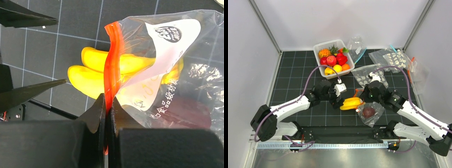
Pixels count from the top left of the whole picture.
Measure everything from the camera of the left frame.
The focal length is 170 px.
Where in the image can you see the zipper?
(113,52)

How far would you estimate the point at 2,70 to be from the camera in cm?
20.9

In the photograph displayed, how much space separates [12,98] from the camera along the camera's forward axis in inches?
7.19

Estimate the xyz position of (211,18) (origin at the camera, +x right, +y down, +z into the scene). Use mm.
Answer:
(157, -103, 256)

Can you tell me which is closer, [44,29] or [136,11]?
[136,11]

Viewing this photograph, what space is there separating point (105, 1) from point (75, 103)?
0.23 m

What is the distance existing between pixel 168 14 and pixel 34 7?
1.038 feet

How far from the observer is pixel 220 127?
27.4 centimetres

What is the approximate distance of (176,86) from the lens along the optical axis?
28.7 cm

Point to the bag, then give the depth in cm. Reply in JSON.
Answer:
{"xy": [185, 73], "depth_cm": 28.2}

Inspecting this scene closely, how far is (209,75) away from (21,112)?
1.500 feet

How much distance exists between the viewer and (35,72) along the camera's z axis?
42.5 centimetres

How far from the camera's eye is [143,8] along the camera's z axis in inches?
11.59

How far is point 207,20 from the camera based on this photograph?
0.26 meters

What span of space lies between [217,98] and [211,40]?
3.73 inches

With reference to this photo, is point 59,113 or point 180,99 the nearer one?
point 180,99

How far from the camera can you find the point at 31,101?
1.461ft

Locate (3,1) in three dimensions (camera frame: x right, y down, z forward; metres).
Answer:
(-0.126, -0.097, 0.185)

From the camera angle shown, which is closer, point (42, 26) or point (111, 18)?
point (111, 18)
